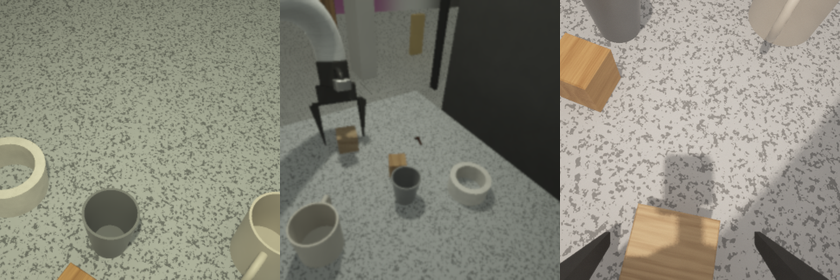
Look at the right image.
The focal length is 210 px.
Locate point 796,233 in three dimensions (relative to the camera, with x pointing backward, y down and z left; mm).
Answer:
(-198, 84, -87)

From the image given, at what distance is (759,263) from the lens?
185 millimetres

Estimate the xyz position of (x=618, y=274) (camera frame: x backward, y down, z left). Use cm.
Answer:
(-16.6, 11.0, 6.7)

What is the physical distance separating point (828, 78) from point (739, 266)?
8.98 inches

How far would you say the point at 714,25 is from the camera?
264 mm

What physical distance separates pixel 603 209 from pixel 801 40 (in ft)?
0.946

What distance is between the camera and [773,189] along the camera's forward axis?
0.208 meters

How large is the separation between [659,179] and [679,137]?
1.82 inches

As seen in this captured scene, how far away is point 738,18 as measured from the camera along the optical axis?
273 mm

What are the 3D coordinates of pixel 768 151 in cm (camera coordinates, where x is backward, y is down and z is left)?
(-22.0, 1.2, -6.9)

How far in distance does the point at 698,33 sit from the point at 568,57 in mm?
151

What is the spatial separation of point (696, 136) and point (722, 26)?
150mm

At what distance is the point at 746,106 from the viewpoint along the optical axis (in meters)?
0.233

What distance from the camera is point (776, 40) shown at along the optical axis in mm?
260

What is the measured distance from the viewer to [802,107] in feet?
0.795

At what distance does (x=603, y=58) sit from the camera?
0.176 meters

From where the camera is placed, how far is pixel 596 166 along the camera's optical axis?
0.190 meters
